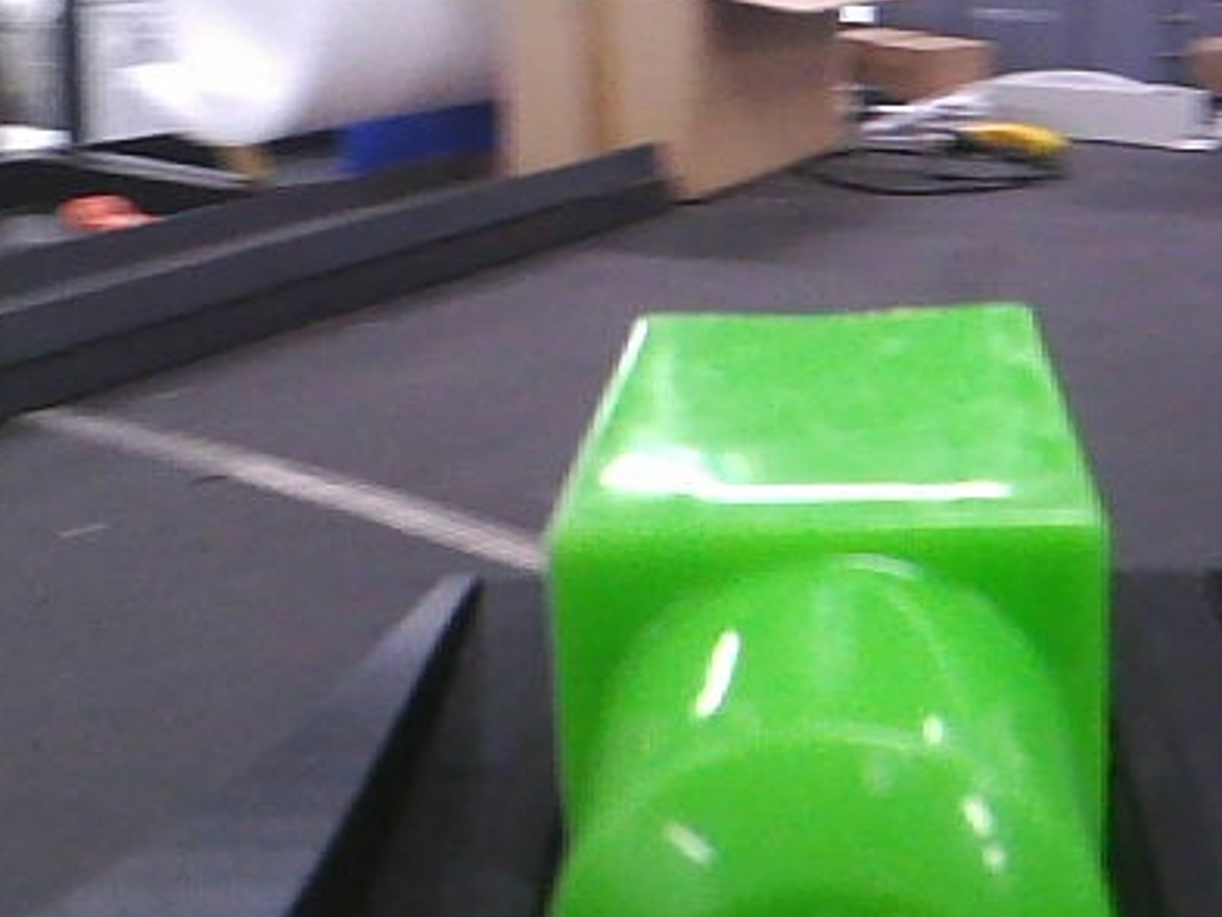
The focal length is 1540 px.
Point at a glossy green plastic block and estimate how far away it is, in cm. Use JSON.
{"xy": [831, 554], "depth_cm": 9.8}
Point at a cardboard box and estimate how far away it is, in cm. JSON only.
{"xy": [713, 110], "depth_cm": 184.4}
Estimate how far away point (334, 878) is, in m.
0.087
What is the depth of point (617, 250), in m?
1.496
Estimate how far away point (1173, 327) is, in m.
1.297
